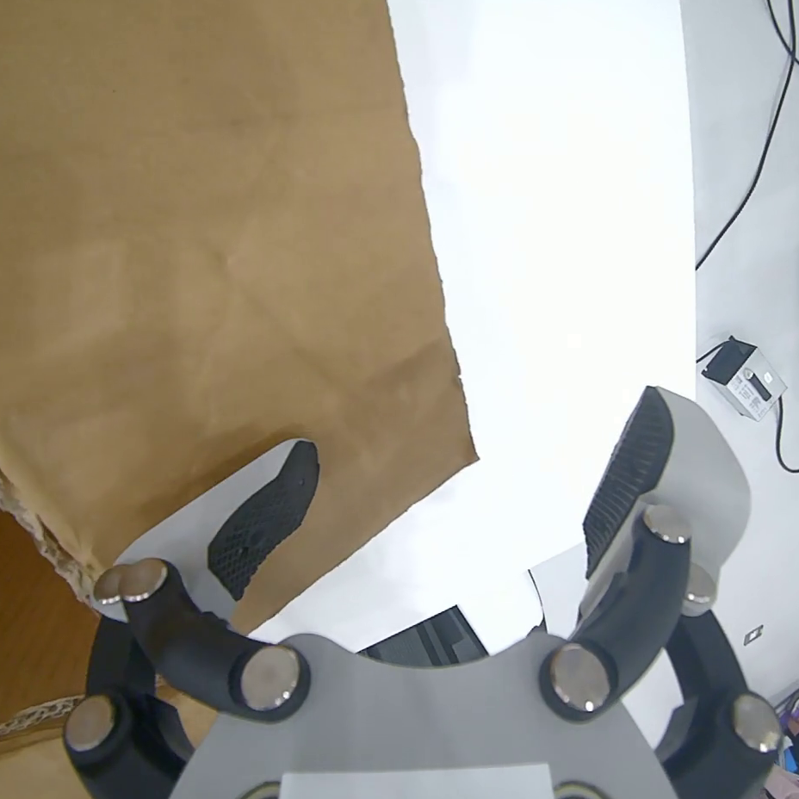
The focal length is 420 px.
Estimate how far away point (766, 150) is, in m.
0.876
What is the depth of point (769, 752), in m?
0.063
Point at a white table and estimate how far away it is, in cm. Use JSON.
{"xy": [560, 177], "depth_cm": 24.3}
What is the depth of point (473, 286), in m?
0.257
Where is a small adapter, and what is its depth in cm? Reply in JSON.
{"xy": [746, 377], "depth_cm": 102.5}
